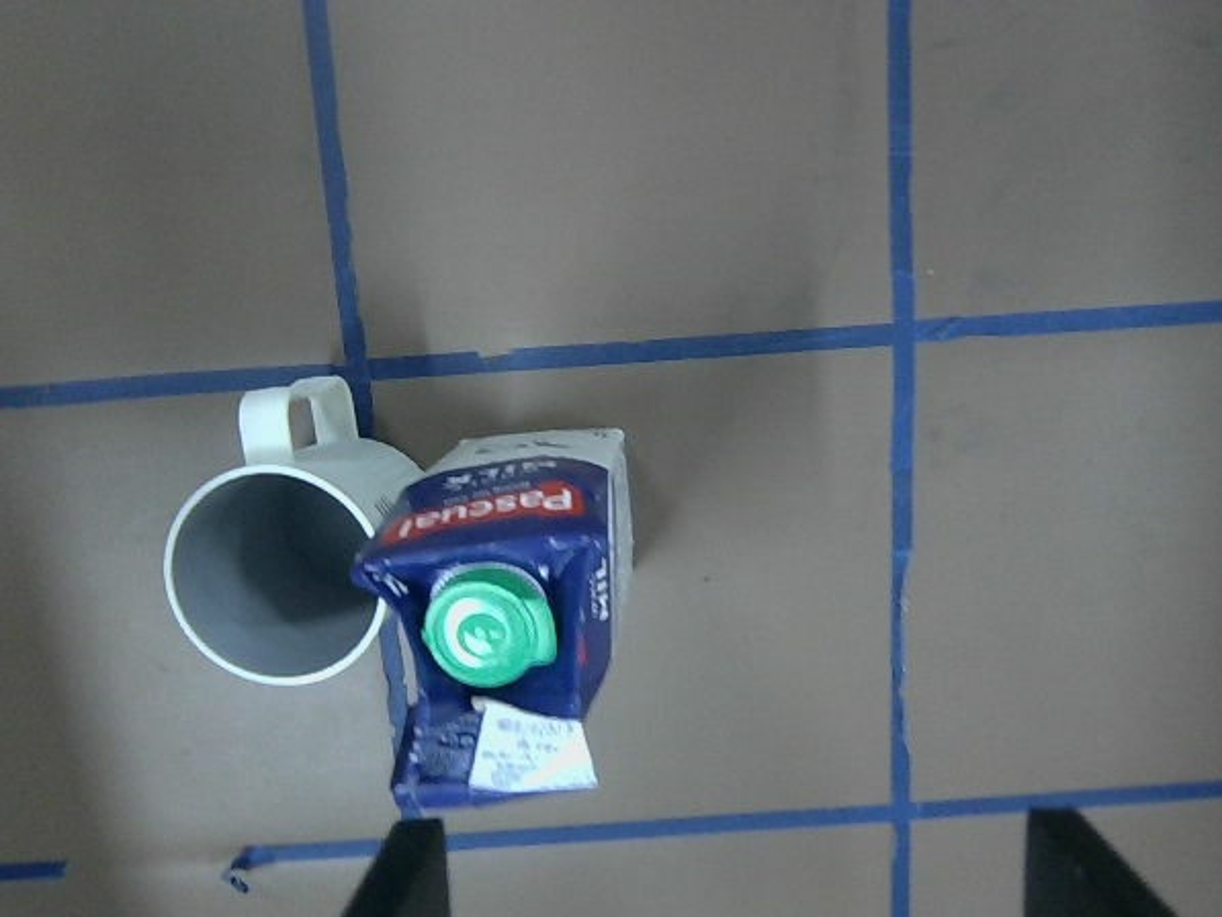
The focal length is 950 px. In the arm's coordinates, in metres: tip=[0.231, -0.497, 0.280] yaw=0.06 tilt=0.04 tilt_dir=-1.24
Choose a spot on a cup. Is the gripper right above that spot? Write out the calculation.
Cup: at (267, 541)
Where the gripper would land: (679, 523)
Error right in the image ~ -0.179 m
Error up in the image ~ 0.003 m
Image right, in the arm's axes = (cos(yaw), sin(yaw)) = (cos(0.06), sin(0.06)) = (0.998, 0.060)
Image up, in the arm's axes = (-sin(yaw), cos(yaw)) = (-0.060, 0.998)
Move = error right * image right + error up * image up = -0.179 * (0.998, 0.060) + 0.003 * (-0.060, 0.998) = (-0.179, -0.008) m
Target = tip + move = (0.231, -0.497) + (-0.179, -0.008) = (0.052, -0.505) m
Distance to move = sqrt((-0.179)**2 + (-0.008)**2) = 0.179 m
Lined up (within 0.02 m)? 0.179 >= 0.02, so no
